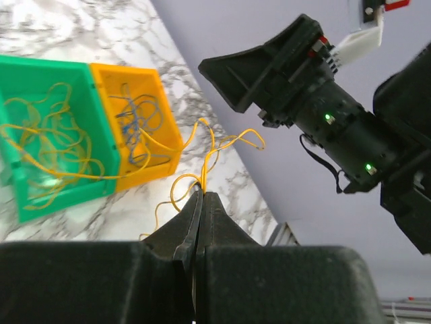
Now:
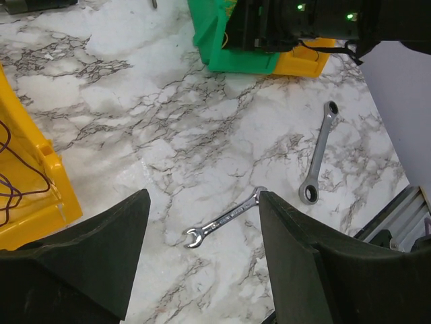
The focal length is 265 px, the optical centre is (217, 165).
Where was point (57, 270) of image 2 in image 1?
on the gripper
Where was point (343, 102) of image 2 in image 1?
[209, 173]
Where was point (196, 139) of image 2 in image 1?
hidden
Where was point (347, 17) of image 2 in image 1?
moved
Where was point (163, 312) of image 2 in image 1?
out of view
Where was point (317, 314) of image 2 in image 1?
on the gripper
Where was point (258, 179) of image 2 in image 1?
hidden
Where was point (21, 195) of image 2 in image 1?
out of view
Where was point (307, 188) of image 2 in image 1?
hidden
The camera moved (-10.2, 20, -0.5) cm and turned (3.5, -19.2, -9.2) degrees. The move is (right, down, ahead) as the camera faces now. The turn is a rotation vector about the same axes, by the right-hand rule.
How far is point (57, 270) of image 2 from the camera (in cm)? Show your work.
In image 1: it moves with the camera, so can't triangulate
Estimated depth: about 6.3 cm
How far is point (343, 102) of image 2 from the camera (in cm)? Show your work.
In image 1: (209, 173)
Lens distortion: small
Corrected for the turn = (209, 173) rotated by (-3.5, 19.2, 9.2) degrees = (298, 196)
Disparity in y = 196 - 102 = 94 px
Pixels from centre = 196 - 165 = 31 px
Depth = (focal length * move down - pixels from centre * move ahead) / disparity = (265 * 20 - 31 * (-0.5)) / 94 = (5300 - (-15.5)) / 94 = 5315.5 / 94 = 56.5 cm
